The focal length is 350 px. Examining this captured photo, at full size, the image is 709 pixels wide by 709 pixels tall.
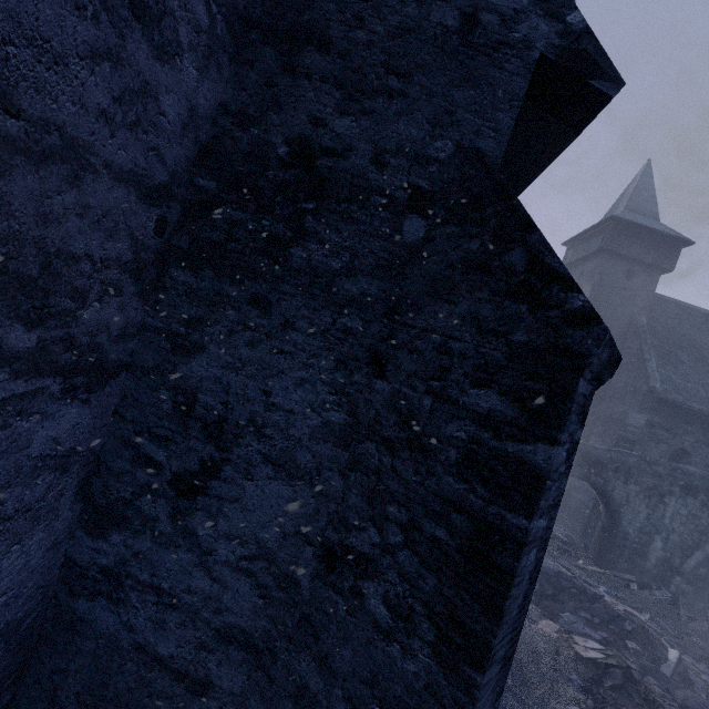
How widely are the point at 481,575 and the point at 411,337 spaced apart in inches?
62.9

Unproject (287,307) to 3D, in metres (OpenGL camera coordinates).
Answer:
(-0.56, 0.39, -2.96)

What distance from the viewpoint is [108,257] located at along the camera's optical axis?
2.43 meters

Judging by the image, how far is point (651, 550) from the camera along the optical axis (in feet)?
38.7

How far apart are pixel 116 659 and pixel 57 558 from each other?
39.3 inches

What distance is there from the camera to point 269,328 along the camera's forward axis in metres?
2.96

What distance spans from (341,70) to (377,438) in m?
3.04

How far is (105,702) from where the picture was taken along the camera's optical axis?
3.00 metres

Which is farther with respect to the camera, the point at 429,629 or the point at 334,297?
the point at 334,297

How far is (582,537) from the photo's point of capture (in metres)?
14.8

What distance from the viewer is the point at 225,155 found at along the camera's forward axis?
3.01 m

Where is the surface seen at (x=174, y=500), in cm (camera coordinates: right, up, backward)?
(-152, -123, -299)

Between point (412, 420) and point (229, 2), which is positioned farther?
point (229, 2)

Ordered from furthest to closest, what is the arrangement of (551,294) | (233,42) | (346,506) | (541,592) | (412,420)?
(541,592), (233,42), (346,506), (412,420), (551,294)

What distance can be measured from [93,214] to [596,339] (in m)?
3.05

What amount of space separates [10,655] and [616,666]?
28.9ft

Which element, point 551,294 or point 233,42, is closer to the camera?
point 551,294

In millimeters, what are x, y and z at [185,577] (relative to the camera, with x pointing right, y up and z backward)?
(-1417, -1872, -2973)

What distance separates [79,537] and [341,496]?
7.57ft

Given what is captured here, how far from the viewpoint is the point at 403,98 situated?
9.62ft

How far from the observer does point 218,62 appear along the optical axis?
113 inches

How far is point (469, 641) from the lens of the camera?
80.0 inches

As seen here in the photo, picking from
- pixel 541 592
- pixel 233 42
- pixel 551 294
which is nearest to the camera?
pixel 551 294
